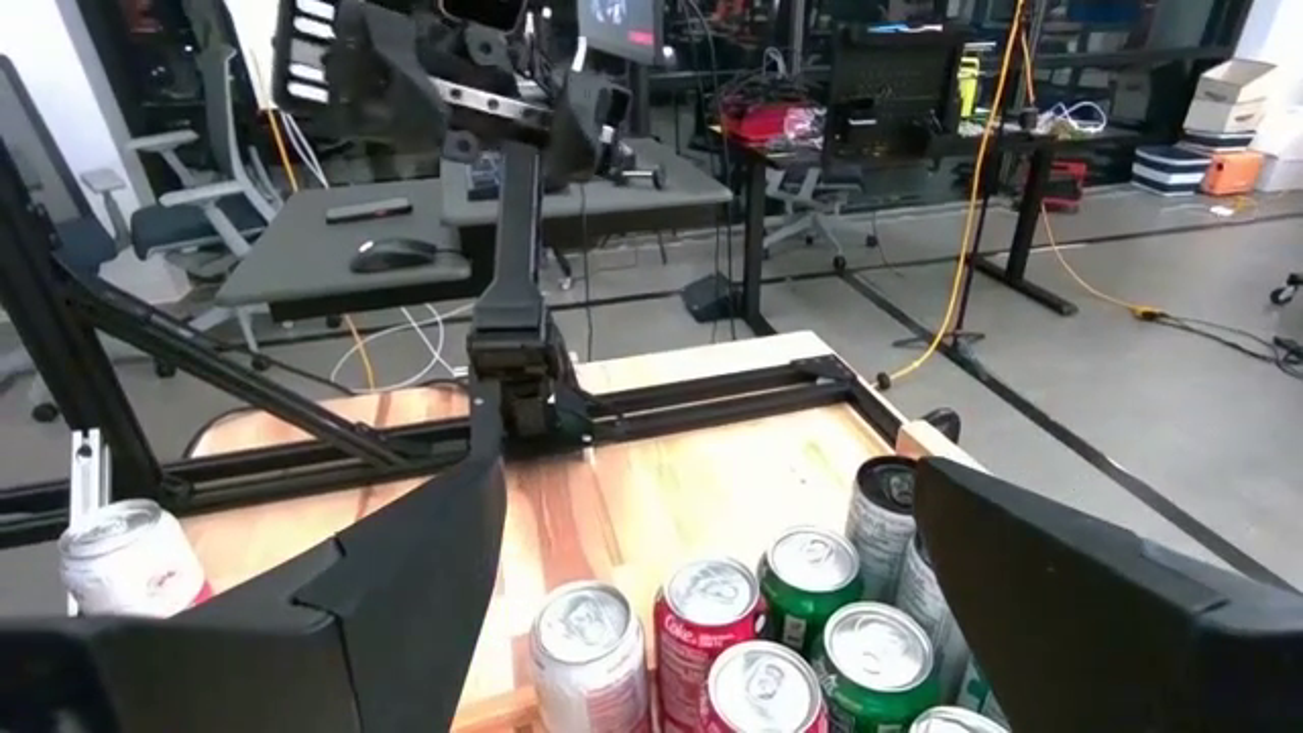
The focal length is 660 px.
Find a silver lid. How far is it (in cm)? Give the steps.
Pixel: (876, 640)
Edges: (827, 647), (931, 647)
Apparent span = 931 − 827 = 104 px
Physical span ≈ 5.2 cm
Depth = focal length × physical span / apparent span = 660 × 5.2 / 104 = 33.0 cm
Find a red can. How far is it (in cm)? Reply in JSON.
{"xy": [707, 617], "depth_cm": 35.3}
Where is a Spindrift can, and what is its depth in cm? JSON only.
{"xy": [880, 522], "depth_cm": 38.1}
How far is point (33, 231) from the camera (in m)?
0.481
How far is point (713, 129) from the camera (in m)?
2.830
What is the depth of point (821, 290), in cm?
324.2
